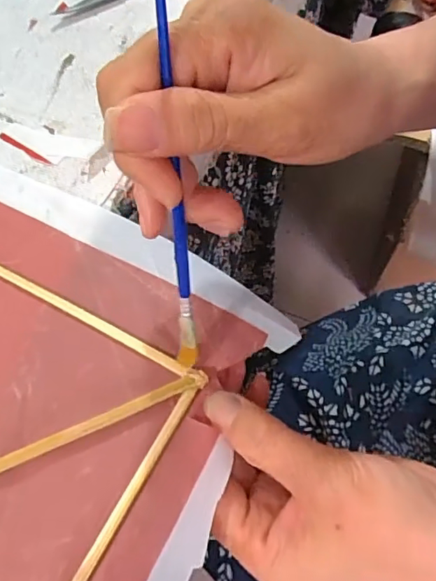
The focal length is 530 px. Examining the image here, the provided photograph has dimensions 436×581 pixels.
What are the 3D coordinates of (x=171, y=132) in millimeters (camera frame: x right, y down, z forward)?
(-14, -47, 152)

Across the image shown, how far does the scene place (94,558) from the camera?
0.678 feet

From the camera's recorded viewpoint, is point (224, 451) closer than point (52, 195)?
Yes

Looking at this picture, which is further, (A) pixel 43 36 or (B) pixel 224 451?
(A) pixel 43 36

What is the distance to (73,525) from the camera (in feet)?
0.699

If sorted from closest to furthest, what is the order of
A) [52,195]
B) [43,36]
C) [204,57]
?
[204,57] → [52,195] → [43,36]

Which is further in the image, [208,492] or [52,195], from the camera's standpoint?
[52,195]

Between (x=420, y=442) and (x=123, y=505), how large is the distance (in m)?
0.249

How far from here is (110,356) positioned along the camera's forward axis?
0.242 meters

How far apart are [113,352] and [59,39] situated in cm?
22.2

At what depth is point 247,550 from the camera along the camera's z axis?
0.731ft

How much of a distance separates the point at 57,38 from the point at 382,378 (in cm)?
35.7

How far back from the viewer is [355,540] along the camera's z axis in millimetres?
204

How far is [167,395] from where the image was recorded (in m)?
0.230

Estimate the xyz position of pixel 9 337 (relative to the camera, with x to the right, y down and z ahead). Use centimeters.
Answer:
(-9.5, 2.0, 24.7)

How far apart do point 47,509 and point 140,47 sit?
0.175m

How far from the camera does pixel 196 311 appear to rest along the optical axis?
25.0 centimetres

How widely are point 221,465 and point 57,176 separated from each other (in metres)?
0.173

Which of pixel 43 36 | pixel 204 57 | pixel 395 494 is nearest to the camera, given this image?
pixel 204 57

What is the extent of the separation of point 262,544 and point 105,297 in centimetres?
12.5

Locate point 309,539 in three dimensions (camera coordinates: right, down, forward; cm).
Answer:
(3.6, 9.5, 21.6)

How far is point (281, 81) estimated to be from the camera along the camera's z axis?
163 mm

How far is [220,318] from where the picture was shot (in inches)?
9.85
